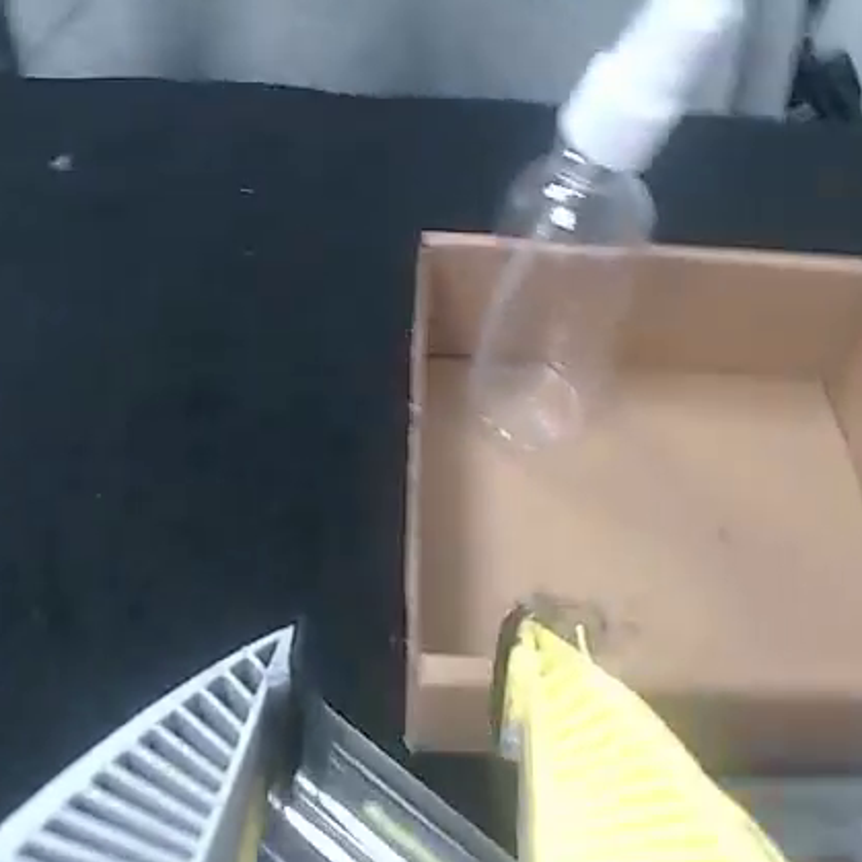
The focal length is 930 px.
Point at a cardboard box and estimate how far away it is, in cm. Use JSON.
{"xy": [776, 535], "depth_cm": 30.3}
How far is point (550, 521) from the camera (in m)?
0.304
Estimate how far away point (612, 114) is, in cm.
23.1
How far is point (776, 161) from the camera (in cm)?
41.4
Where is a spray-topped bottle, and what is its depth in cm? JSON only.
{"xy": [542, 361], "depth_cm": 31.9}
